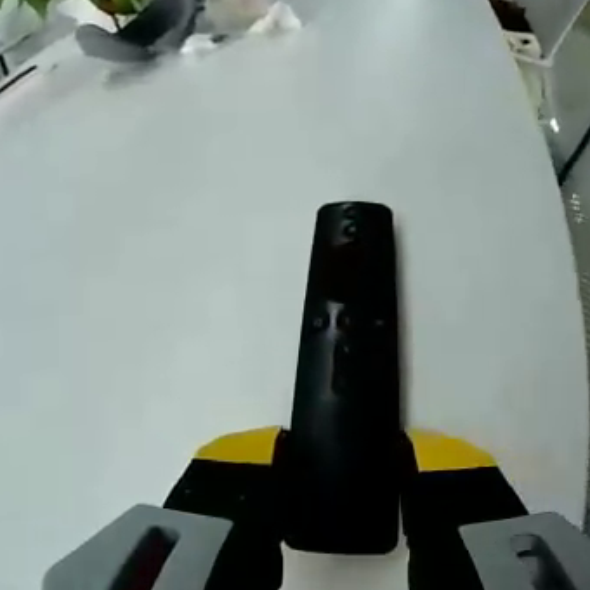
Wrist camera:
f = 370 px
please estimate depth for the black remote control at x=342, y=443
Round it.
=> About 10 cm
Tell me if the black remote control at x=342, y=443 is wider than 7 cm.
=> Nope
